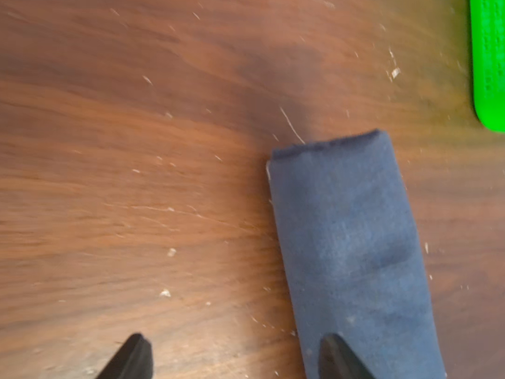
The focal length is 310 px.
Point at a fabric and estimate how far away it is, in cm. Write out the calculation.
Position in the image: (347, 228)
Opposite edges: (291, 296), (424, 271)
Span in the image = sqrt((424 - 291)**2 + (296 - 271)**2) = 135 px
Actual span ~ 7.6 cm
Depth = focal length * actual span / span in the image = 310 * 7.6 / 135 = 17.5 cm
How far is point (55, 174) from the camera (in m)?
0.16
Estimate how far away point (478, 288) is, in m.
0.35
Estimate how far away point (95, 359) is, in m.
0.17
